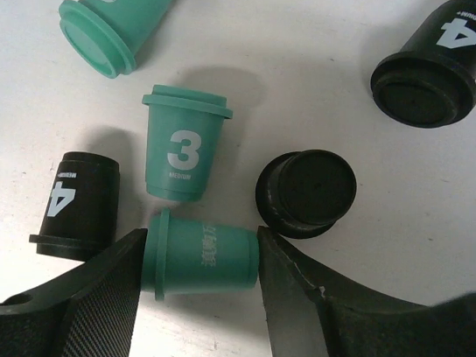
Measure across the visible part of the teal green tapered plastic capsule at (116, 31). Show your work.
True size ~ 3.8 cm
Edge pixels: (62, 31), (152, 31)
Size in the image = 152 - 62 = 90 px
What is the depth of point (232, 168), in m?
0.155
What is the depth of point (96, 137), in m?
0.162
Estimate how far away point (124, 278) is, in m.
0.113
